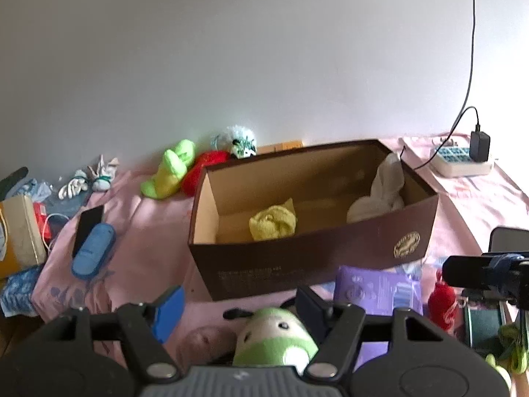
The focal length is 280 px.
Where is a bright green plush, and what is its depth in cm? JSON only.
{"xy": [171, 171], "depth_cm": 59.3}
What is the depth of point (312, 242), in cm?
28.7
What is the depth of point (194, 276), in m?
0.41
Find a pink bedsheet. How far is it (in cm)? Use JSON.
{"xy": [146, 229], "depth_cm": 54.7}
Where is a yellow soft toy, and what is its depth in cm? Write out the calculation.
Position in the image: (273, 222)
Opposite edges: (248, 227), (296, 215)
Size in pixels = √((296 - 248)² + (227 - 215)²) = 49 px
Physical size ≈ 7.4 cm
Distance from the camera = focal length · physical size / size in pixels = 280 · 7.4 / 49 = 42.3 cm
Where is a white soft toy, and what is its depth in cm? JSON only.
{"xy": [384, 190], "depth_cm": 37.8}
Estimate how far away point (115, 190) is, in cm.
72.1
